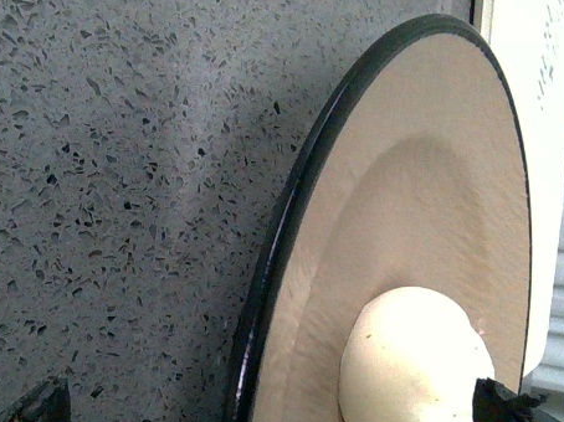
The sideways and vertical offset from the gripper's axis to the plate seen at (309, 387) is 2 cm to the right and 3 cm down.
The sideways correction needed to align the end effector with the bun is 5 cm to the right.
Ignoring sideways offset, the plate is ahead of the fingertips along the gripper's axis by 4 cm.
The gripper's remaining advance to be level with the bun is 3 cm.
